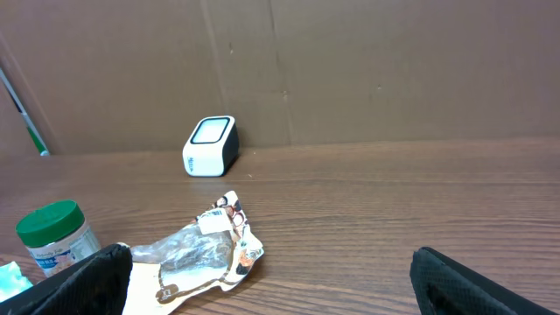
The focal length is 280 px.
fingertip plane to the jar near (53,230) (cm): 19.6
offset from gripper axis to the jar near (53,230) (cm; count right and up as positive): [-27.0, -15.0]
